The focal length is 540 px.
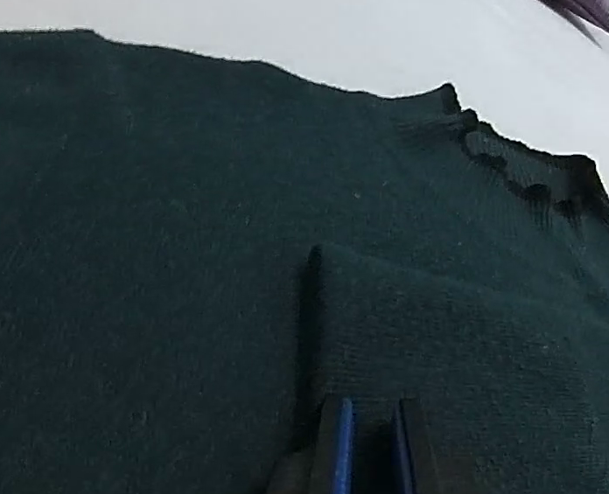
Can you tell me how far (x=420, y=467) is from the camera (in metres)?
0.088

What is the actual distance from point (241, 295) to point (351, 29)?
206 mm

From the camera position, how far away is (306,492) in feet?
0.275

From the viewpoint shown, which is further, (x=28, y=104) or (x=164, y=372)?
(x=28, y=104)

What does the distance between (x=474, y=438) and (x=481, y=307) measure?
0.045 m

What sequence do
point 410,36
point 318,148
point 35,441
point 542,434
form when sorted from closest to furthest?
point 35,441 < point 542,434 < point 318,148 < point 410,36

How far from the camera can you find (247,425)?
114 mm

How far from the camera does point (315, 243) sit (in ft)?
0.512

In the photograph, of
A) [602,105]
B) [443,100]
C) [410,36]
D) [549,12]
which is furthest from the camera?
[549,12]

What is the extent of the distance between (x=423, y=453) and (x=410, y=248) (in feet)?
0.287

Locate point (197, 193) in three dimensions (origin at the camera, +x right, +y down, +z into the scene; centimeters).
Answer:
(-3.0, -1.5, 14.7)

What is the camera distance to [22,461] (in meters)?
0.090

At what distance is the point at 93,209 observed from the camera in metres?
0.131

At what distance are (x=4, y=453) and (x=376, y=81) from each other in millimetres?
227

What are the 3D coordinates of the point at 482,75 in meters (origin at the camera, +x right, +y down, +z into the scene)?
(0.116, -0.116, 0.334)

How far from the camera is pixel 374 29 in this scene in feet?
0.989

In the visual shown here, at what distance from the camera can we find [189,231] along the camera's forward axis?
0.139 m

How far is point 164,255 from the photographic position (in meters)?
0.132

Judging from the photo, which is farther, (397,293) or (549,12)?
(549,12)

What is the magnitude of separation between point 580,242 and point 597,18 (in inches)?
23.60

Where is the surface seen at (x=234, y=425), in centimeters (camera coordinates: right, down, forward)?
(-1.6, 3.9, 11.3)

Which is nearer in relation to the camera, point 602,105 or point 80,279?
point 80,279
